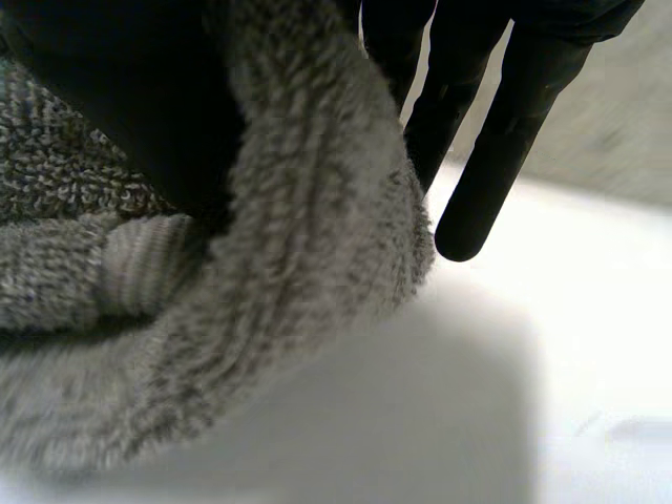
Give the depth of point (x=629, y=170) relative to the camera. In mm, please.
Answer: 530 mm
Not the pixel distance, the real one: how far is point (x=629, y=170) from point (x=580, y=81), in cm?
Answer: 13.2 cm
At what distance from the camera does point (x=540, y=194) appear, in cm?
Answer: 51.4 cm
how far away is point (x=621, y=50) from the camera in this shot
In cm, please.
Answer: 50.3 cm
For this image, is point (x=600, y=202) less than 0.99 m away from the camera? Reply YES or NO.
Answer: YES
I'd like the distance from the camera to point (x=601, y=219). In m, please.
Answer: 0.419 m
